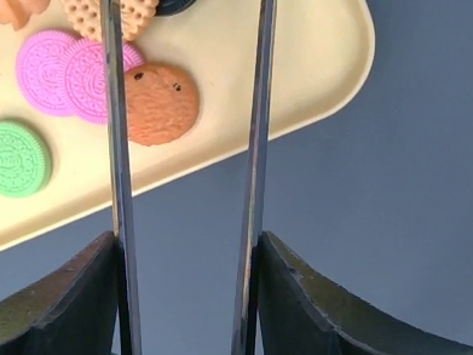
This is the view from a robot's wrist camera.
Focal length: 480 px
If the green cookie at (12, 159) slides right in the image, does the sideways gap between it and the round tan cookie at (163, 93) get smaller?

Yes.

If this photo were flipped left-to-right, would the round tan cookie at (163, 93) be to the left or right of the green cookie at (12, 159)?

Left.

